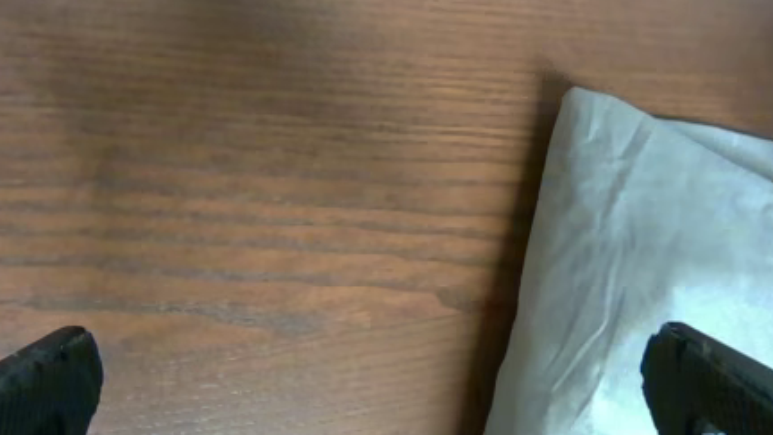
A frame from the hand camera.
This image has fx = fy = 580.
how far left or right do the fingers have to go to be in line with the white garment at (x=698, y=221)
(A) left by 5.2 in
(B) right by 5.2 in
B

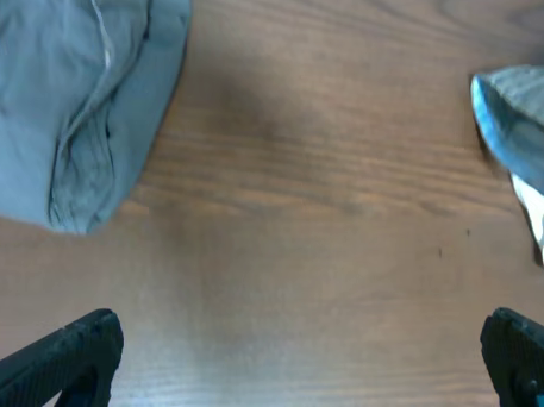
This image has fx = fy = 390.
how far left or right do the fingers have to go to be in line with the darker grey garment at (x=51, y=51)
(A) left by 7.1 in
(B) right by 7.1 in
A

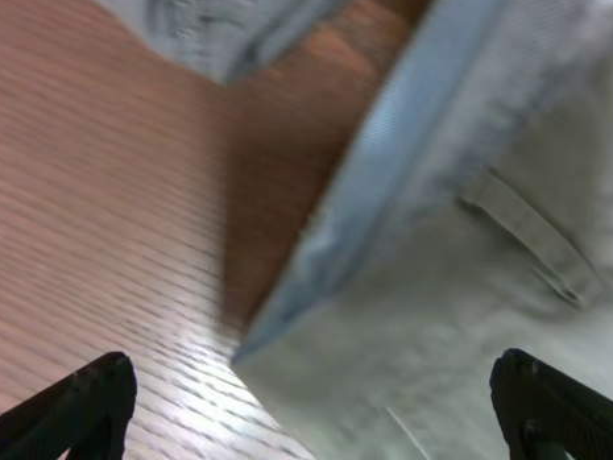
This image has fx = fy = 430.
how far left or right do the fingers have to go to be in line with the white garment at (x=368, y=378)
right by 0.7 in

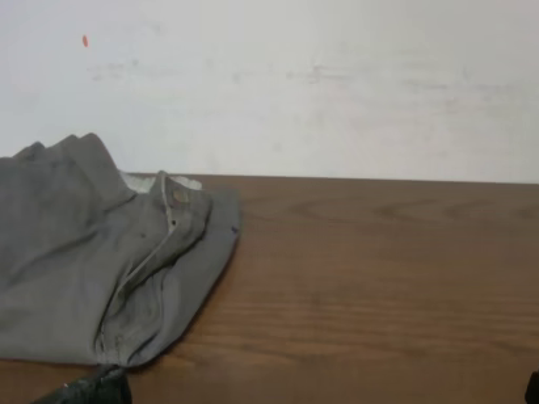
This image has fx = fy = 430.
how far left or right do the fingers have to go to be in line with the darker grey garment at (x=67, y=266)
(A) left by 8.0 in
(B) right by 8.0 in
A

